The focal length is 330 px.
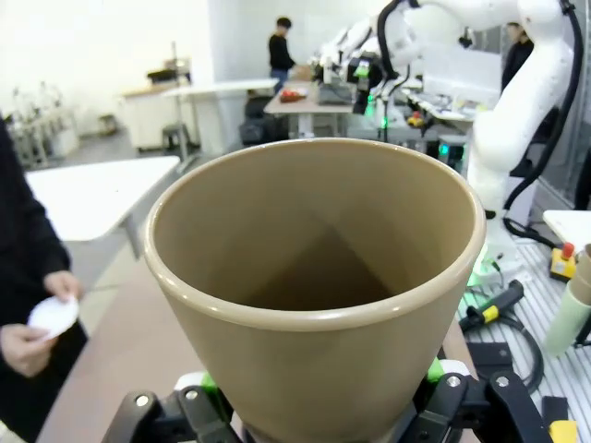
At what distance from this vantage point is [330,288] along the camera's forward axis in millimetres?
139

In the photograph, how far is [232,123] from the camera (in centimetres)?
386.9

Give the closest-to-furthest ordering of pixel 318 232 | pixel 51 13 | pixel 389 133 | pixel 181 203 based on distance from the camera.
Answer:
pixel 181 203 < pixel 318 232 < pixel 389 133 < pixel 51 13

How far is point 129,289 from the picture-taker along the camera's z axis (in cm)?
57.0

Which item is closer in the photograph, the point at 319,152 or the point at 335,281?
the point at 319,152

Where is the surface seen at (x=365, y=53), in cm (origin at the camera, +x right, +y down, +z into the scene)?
(15.6, -38.7, 67.4)

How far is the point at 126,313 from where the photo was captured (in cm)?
51.8

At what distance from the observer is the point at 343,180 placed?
0.368 ft

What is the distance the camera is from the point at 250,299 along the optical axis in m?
0.127

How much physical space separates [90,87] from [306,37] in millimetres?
3292

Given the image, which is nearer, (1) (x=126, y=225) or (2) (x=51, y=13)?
(1) (x=126, y=225)

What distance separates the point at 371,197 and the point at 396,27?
0.778 metres

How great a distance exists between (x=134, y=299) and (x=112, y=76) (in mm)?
4873

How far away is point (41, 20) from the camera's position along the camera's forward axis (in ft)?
11.442

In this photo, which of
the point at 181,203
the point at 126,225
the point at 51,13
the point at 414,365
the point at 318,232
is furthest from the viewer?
the point at 51,13

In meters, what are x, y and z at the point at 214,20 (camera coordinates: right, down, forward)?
(-0.911, -2.319, 3.214)

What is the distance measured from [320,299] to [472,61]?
219.7 cm

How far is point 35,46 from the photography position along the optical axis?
3.691 m

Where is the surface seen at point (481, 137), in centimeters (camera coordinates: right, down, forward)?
(40.1, -19.4, 63.1)

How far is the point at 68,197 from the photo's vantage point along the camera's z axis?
3.206 ft

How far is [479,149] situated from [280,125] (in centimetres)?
258.8

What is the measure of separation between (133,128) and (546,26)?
14.130 feet

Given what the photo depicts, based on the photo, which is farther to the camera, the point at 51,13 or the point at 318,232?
the point at 51,13
